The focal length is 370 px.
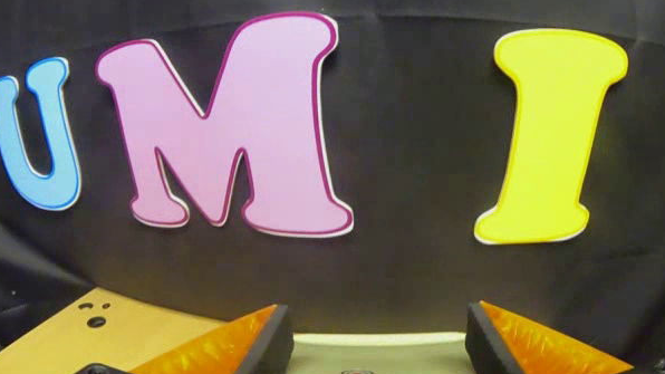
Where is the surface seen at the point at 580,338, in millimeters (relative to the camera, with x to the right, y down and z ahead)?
(437, 332, 484)

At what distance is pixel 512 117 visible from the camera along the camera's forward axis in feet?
1.15

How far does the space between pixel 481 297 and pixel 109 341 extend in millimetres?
770

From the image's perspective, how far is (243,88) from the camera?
39.3cm

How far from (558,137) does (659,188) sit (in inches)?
8.04

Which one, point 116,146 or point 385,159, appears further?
point 116,146

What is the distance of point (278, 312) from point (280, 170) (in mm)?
299

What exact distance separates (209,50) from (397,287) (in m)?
0.43

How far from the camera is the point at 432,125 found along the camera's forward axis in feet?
1.23

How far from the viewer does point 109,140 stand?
1.533 ft

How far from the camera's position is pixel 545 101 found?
0.33 metres

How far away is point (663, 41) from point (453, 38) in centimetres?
28.6

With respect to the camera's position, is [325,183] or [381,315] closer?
[325,183]

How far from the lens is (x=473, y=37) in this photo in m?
0.32

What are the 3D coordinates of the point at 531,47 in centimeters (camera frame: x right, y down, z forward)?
(20.8, -16.6, 30.9)

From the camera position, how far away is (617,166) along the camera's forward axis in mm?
344

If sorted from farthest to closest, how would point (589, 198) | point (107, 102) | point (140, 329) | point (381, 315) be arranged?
point (140, 329) > point (381, 315) > point (107, 102) > point (589, 198)

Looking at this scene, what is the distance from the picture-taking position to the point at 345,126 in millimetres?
395

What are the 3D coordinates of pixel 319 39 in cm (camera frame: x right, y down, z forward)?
(-1.7, -17.8, 35.4)

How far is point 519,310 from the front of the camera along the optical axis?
1.560 feet

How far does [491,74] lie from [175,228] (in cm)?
50.0

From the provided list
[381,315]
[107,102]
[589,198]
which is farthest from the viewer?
[381,315]

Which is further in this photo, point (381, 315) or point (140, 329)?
point (140, 329)
